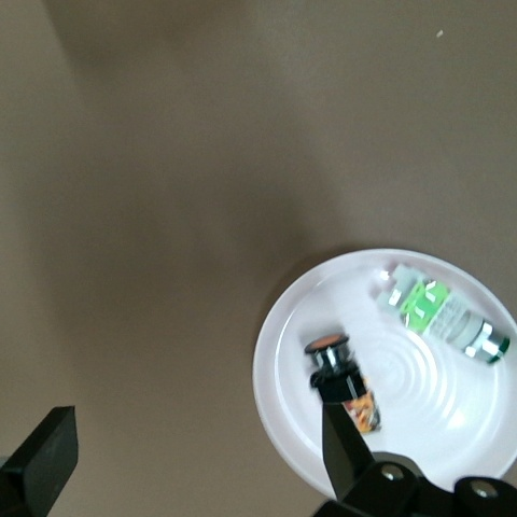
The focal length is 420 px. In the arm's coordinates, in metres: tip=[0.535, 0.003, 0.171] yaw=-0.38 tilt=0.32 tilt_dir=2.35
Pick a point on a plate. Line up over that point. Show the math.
Plate: pixel (457, 411)
Spot straight below the gripper: (271, 339)
Offset right in the image ≈ 0.130 m
Offset up in the image ≈ -0.047 m
Image right, in the arm's axes = (cos(yaw), sin(yaw)) = (cos(-0.38), sin(-0.38)) = (0.929, -0.371)
Image up, in the arm's axes = (-sin(yaw), cos(yaw)) = (0.371, 0.929)
Move = offset right × image right + offset up × image up = 0.130 × (0.929, -0.371) + (-0.047) × (0.371, 0.929) = (0.103, -0.092) m
Target = tip + move = (0.535, 0.003) + (0.103, -0.092) = (0.638, -0.089) m
Distance to move = √(0.103² + (-0.092)²) = 0.138 m
Lined up before the move (within 0.02 m)? 0.138 ≥ 0.02, so no
